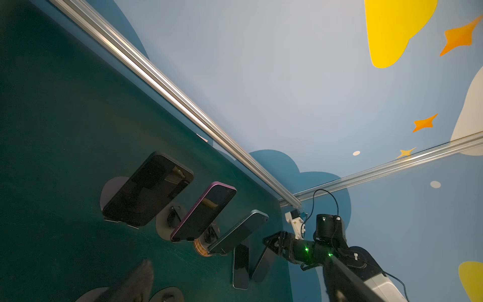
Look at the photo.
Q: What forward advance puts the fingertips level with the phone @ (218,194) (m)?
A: 0.197m
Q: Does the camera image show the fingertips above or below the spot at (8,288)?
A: above
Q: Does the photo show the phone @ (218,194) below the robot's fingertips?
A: no
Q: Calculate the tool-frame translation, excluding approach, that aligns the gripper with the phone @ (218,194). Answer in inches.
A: 1.2in to the left and 3.7in down
